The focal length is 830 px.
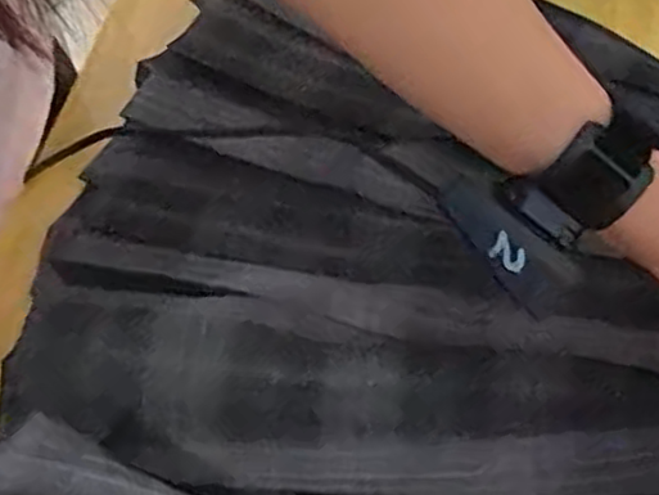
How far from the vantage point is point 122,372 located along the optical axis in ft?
1.408

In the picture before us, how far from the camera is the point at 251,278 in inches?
18.05

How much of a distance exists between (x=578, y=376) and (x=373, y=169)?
0.560ft

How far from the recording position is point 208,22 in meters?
0.554

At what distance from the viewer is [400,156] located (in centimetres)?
49.9

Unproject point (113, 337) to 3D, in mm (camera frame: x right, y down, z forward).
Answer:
(-108, 45, 434)

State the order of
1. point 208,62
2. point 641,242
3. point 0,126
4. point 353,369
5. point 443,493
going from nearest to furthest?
point 641,242, point 443,493, point 353,369, point 0,126, point 208,62

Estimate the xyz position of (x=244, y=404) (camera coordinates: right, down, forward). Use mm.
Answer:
(-42, 79, 426)

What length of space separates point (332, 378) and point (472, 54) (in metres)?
0.191

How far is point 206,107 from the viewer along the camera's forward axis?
0.523 meters

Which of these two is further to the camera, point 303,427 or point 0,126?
point 0,126

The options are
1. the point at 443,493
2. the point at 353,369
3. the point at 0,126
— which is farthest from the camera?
the point at 0,126

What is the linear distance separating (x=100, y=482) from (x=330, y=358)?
134 millimetres

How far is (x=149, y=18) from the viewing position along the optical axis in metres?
0.610

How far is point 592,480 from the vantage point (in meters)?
0.388

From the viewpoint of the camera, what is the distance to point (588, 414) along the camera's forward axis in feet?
1.344

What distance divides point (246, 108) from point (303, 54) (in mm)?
58

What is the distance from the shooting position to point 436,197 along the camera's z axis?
19.01 inches

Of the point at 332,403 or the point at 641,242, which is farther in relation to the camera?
the point at 332,403

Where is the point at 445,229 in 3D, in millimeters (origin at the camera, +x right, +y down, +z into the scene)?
(67, -10, 474)

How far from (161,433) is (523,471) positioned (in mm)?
178

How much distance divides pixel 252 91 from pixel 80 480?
0.905ft

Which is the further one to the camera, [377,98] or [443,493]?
[377,98]
